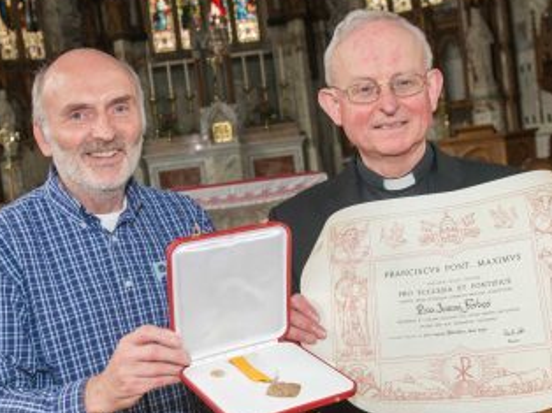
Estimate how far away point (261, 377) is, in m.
1.528
